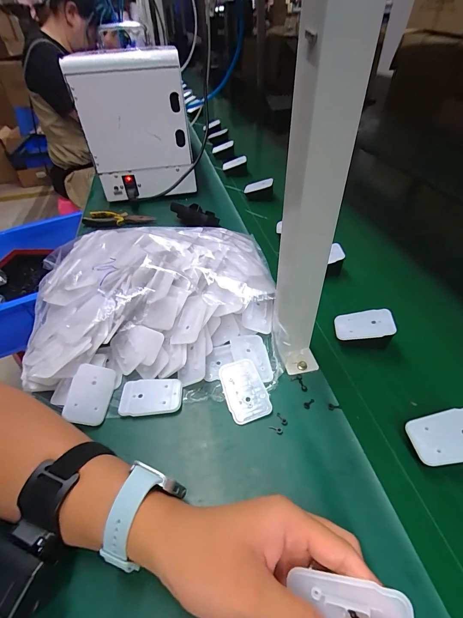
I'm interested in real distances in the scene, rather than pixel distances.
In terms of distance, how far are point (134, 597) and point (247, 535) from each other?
12.3cm

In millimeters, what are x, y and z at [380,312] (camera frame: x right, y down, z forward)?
(192, 4, 392)

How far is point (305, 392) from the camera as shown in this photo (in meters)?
0.35

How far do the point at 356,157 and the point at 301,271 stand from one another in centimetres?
94.5

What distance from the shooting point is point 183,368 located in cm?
37.1

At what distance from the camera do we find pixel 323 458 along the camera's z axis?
29.9cm

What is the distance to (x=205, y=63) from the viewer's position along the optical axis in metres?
1.77

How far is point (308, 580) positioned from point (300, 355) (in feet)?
0.74

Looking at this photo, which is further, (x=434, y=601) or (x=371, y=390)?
(x=371, y=390)

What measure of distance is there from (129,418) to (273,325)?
8.23 inches

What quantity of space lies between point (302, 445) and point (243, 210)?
23.30 inches

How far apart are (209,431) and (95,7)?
1.40 m

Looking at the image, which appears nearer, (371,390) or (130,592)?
(130,592)

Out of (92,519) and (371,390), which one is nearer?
(92,519)

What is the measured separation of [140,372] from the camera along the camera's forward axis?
0.38 meters

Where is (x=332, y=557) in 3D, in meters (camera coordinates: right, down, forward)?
(0.062, 0.152, 0.187)

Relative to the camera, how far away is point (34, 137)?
200.4 cm

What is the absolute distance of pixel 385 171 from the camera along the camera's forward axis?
122.3 cm

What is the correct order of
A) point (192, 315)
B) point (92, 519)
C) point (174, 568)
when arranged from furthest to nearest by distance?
point (192, 315) > point (92, 519) > point (174, 568)

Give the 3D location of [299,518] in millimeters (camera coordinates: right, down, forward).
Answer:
(43, 134, 196)

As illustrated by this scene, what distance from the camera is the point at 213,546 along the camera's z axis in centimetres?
18.7

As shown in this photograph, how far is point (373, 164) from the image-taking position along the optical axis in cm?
121.1

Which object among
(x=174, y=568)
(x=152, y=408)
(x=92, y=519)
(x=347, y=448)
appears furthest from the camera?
(x=152, y=408)
